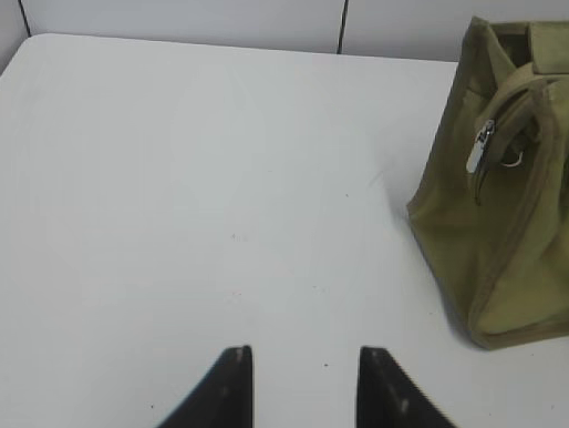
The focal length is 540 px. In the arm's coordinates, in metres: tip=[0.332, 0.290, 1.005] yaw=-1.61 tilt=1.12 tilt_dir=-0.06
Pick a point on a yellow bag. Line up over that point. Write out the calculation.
Yellow bag: at (544, 182)
Going straight down, the gripper lands: below the picture
Gap right in the picture ~ 0.156 m
Gap up in the picture ~ 0.202 m
Picture right, in the arm's axes = (cos(yaw), sin(yaw)) = (cos(-1.61), sin(-1.61)) = (-0.039, -0.999)
Picture up, in the arm's axes = (-sin(yaw), cos(yaw)) = (0.999, -0.039)
Move = gap right * picture right + gap up * picture up = 0.156 * (-0.039, -0.999) + 0.202 * (0.999, -0.039) = (0.196, -0.164) m
New position = tip + move = (0.332, 0.290) + (0.196, -0.164) = (0.528, 0.126) m
Distance to move = sqrt(0.196**2 + (-0.164)**2) = 0.256 m
Lined up already (within 0.02 m)? 0.256 >= 0.02, so no
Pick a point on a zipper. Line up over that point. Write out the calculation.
Zipper: at (505, 104)
Going straight down, the gripper lands: below the picture
Gap right in the picture ~ 0.136 m
Gap up in the picture ~ 0.252 m
Picture right, in the arm's axes = (cos(yaw), sin(yaw)) = (cos(-1.61), sin(-1.61)) = (-0.039, -0.999)
Picture up, in the arm's axes = (-sin(yaw), cos(yaw)) = (0.999, -0.039)
Move = gap right * picture right + gap up * picture up = 0.136 * (-0.039, -0.999) + 0.252 * (0.999, -0.039) = (0.246, -0.146) m
New position = tip + move = (0.332, 0.290) + (0.246, -0.146) = (0.578, 0.144) m
Distance to move = sqrt(0.246**2 + (-0.146)**2) = 0.286 m
Lined up already (within 0.02 m)? 0.286 >= 0.02, so no
